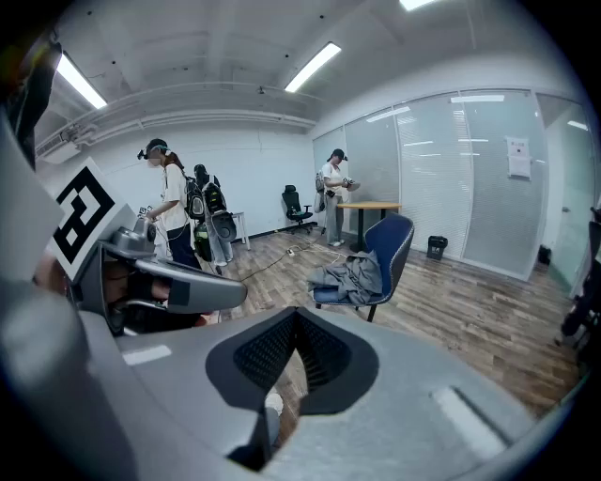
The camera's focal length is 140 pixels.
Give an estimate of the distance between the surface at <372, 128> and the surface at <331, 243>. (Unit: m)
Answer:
2.23
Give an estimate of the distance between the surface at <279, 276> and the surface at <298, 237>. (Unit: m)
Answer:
1.53
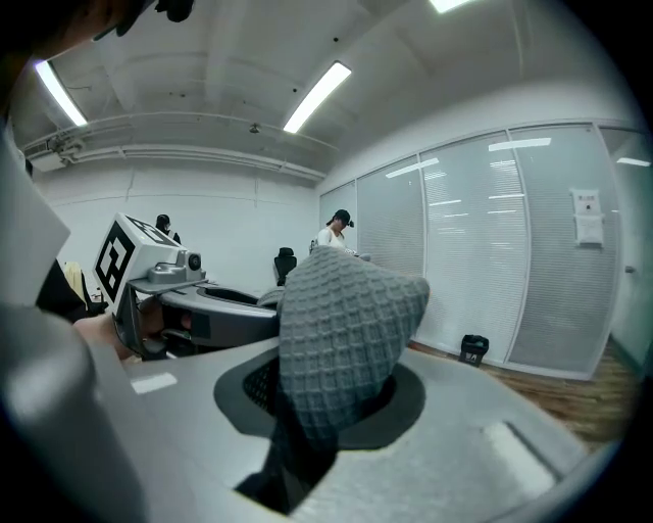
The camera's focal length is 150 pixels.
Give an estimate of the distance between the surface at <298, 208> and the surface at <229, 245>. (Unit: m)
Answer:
1.59
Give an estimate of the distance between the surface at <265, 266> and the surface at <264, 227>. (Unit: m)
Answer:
0.76
